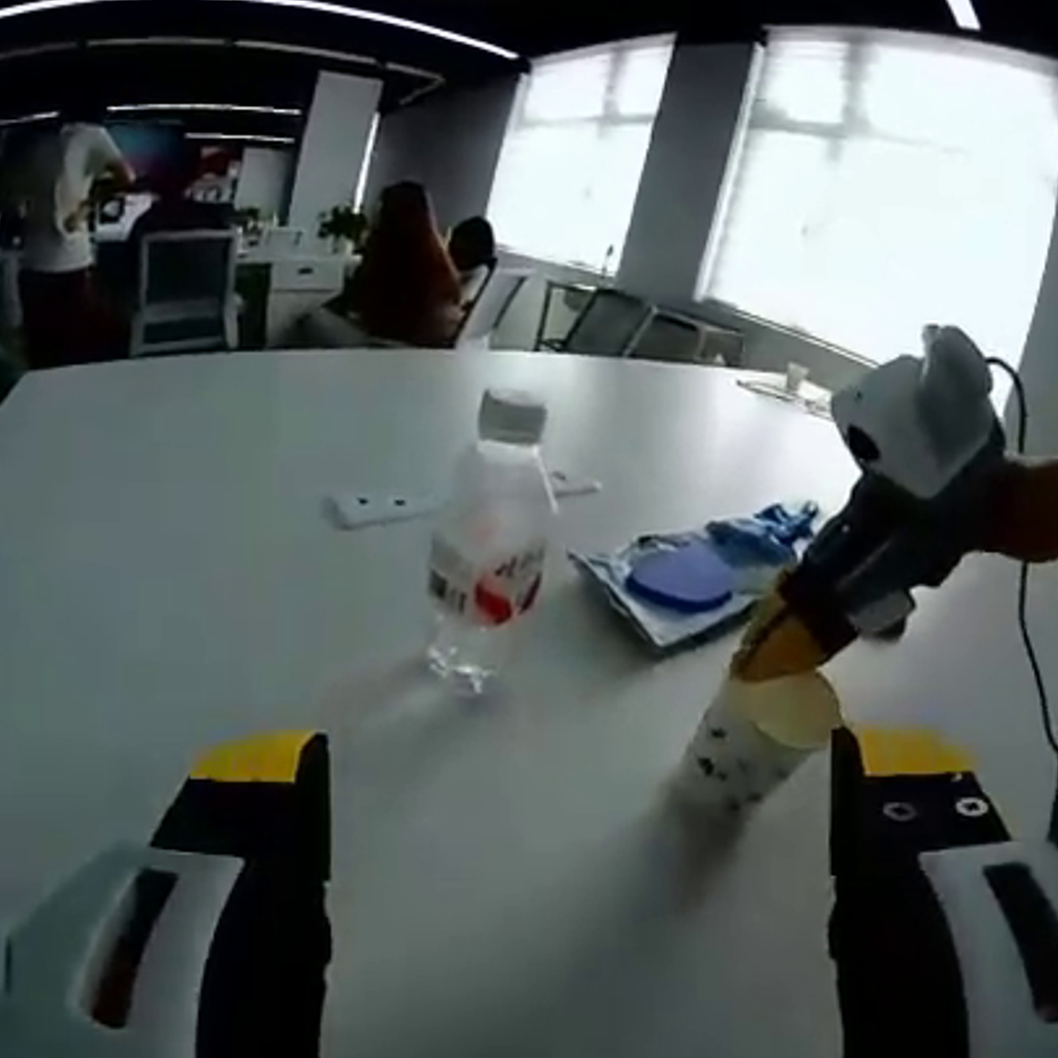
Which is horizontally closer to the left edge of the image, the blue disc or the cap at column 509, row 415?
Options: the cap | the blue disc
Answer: the cap
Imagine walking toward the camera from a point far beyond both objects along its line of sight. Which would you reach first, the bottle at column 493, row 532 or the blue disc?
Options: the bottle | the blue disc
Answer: the blue disc
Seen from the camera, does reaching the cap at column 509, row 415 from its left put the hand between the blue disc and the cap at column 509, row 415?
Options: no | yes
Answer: no
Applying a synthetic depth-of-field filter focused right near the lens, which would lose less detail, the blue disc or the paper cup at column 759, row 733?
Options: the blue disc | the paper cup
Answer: the paper cup
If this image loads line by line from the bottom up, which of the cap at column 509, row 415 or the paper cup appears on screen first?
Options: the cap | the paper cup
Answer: the paper cup
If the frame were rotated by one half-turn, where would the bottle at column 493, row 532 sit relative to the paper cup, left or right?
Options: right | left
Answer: right
